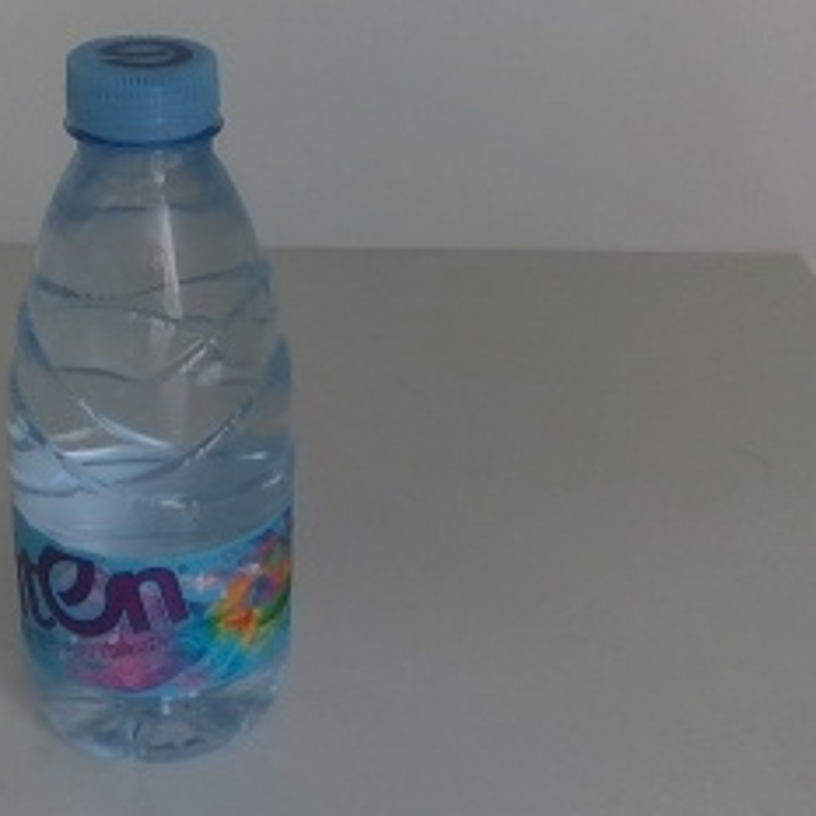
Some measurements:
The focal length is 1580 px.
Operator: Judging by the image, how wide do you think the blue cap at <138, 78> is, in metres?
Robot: 0.031
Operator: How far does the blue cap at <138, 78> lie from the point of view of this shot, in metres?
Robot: 0.320
